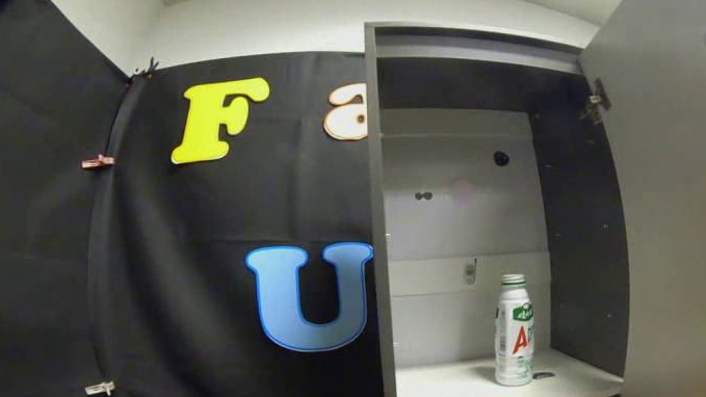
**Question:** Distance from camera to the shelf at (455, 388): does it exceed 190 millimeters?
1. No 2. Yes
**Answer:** 2

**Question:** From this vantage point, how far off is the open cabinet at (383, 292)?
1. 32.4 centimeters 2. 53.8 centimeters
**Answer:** 1

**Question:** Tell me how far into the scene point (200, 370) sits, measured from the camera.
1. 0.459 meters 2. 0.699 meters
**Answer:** 2

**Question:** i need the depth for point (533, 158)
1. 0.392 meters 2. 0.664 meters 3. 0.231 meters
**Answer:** 2

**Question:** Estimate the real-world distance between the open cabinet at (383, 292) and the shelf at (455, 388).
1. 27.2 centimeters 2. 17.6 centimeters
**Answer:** 1

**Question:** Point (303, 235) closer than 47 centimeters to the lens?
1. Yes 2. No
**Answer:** 2

